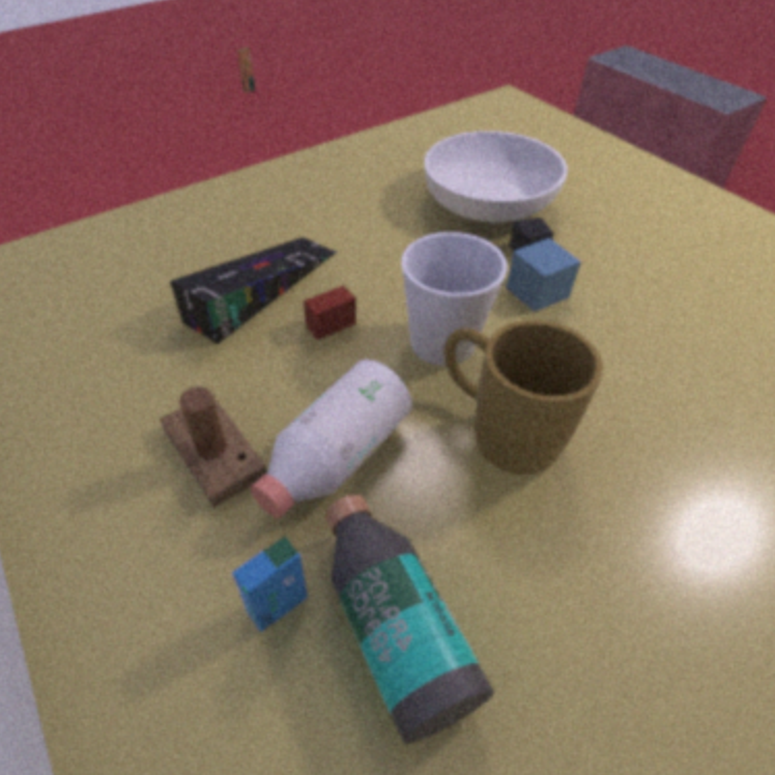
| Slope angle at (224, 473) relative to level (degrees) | 1° |
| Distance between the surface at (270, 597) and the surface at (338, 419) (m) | 0.131 meters |
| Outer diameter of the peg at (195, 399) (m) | 0.024 meters |
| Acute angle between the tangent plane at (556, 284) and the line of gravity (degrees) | 1° |
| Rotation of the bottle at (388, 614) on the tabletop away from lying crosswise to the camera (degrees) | 64° |
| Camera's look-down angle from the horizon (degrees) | 48° |
